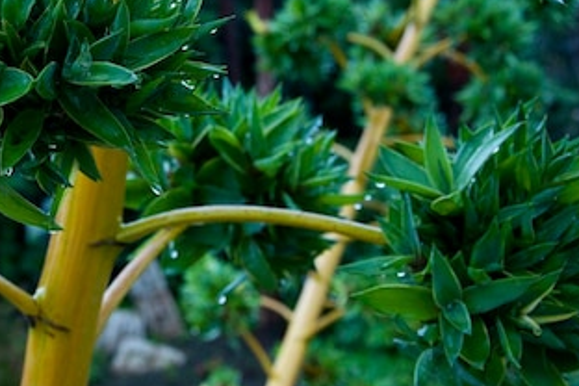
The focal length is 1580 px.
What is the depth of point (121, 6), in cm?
127.6
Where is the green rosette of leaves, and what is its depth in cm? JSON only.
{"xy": [15, 45], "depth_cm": 128.7}
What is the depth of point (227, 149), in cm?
178.6
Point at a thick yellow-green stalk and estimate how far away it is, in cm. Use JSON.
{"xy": [336, 251], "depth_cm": 295.7}
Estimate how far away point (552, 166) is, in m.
1.503
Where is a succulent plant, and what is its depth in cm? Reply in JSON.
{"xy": [509, 262], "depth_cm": 145.7}
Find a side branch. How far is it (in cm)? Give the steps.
Position in the image: (249, 218)
Opposite edges: (123, 225), (383, 234)
Apparent size = √((383 − 123)² + (234 − 225)²) = 260 px
Physical size ≈ 25.4 cm
Depth = focal length × physical size / apparent size = 1580 × 25.4 / 260 = 154.4 cm
